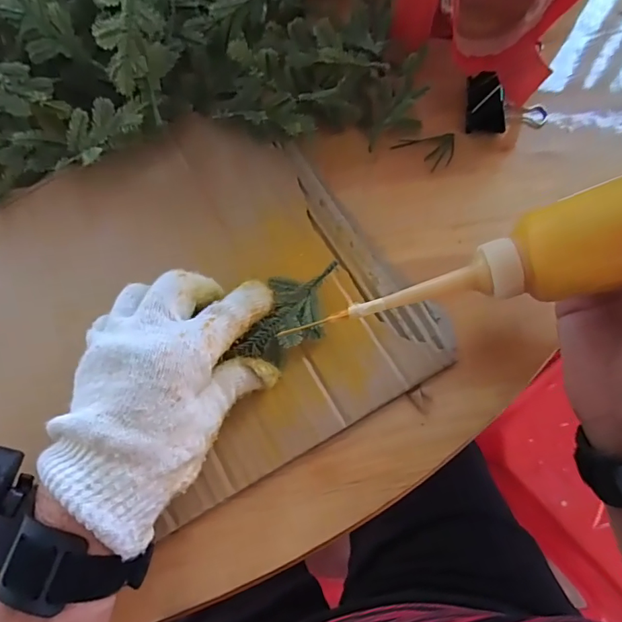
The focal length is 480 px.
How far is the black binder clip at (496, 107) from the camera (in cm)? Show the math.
Opposite edges: (465, 114), (548, 114)
Real span: about 6.1 cm
Span in pixels = 548 - 465 = 83 px
Depth = focal length * real span / span in pixels = 480 * 6.1 / 83 = 35.3 cm
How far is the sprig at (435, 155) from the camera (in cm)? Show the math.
Opposite edges: (390, 148), (454, 139)
Real span: about 4.8 cm
Span in pixels = sqrt((454 - 390)^2 + (148 - 139)^2) = 65 px
Depth = focal length * real span / span in pixels = 480 * 4.8 / 65 = 35.4 cm
